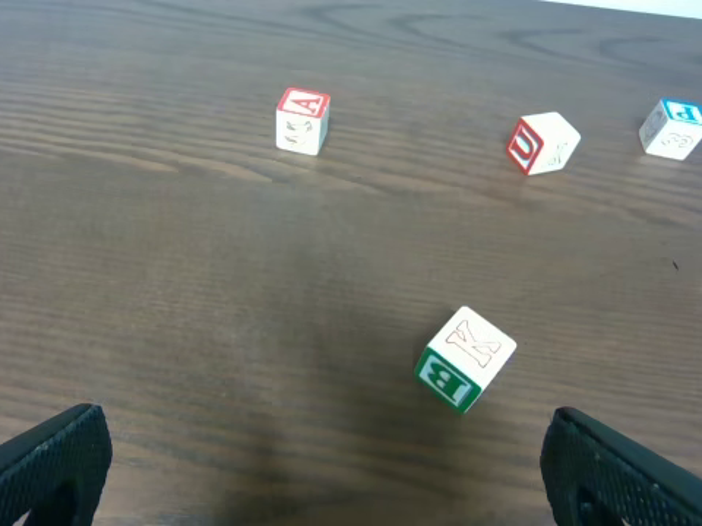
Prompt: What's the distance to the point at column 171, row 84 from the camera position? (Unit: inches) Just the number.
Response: 14.2

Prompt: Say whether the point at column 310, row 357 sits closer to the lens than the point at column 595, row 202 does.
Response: yes

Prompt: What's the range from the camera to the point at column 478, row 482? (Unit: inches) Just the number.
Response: 8.1

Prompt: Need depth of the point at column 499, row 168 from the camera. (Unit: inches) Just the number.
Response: 13.5

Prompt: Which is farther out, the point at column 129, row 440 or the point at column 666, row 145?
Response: point at column 666, row 145

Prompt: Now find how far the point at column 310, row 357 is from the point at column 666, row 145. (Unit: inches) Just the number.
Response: 12.6

